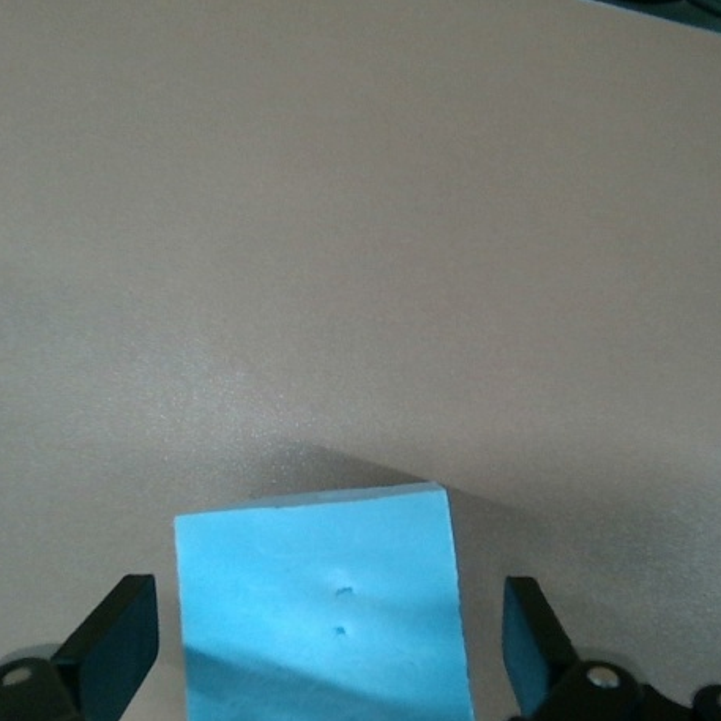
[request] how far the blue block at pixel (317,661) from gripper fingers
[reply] 3.3 centimetres.
